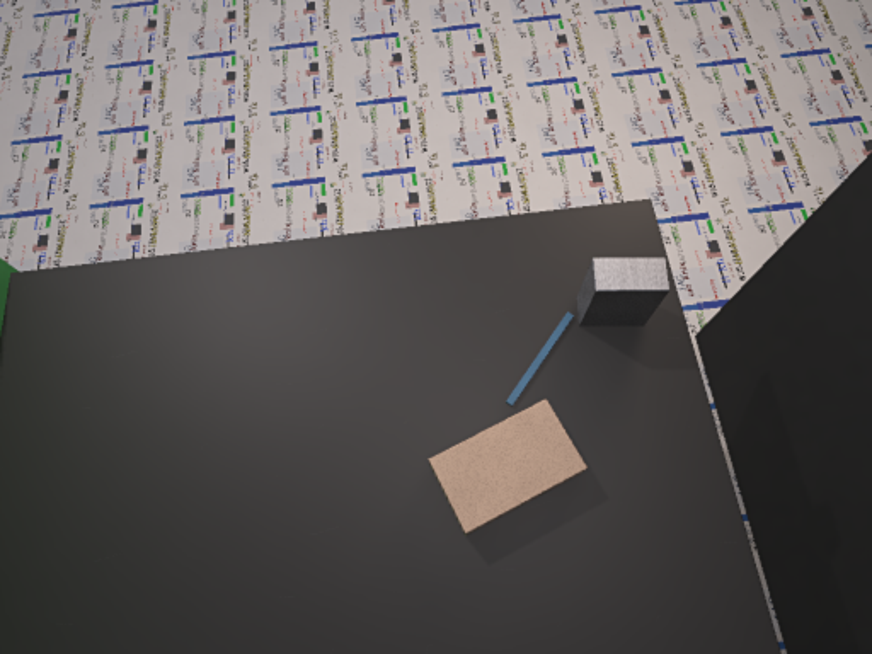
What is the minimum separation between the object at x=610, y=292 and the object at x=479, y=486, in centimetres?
12.6

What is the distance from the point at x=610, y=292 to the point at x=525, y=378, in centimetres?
15.7

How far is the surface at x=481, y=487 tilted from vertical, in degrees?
90

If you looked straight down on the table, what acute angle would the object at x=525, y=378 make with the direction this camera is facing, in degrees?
40

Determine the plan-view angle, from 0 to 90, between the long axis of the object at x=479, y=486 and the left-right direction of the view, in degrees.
27

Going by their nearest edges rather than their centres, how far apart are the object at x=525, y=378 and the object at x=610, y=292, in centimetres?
0.7

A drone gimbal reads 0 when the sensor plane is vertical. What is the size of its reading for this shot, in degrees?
68

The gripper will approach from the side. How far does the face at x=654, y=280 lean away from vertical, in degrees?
90

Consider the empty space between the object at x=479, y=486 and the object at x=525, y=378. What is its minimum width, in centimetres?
1.9

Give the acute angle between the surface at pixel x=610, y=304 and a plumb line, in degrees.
0

